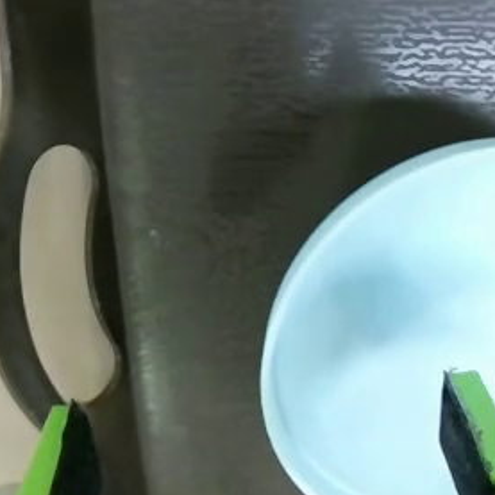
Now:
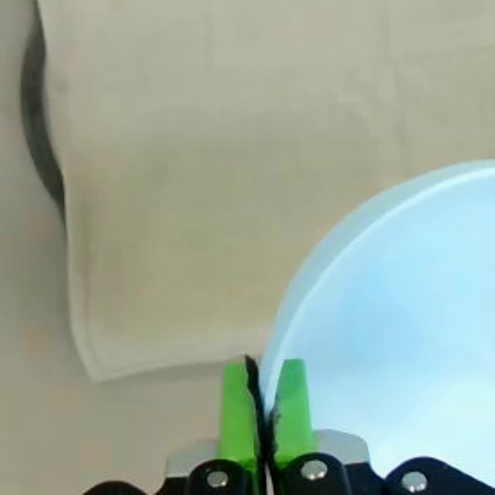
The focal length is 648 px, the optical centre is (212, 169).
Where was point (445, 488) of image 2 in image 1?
on the gripper
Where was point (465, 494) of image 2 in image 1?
on the gripper
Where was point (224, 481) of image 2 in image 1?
on the gripper
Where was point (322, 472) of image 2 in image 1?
on the gripper
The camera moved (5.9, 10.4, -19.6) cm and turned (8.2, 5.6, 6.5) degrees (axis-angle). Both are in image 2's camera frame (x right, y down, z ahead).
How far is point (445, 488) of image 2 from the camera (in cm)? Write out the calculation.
Match in image 1: it moves with the camera, so can't triangulate
Depth by eye ≈ 9.5 cm
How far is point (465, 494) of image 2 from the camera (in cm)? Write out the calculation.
Match in image 1: it moves with the camera, so can't triangulate
Depth by eye ≈ 9.3 cm
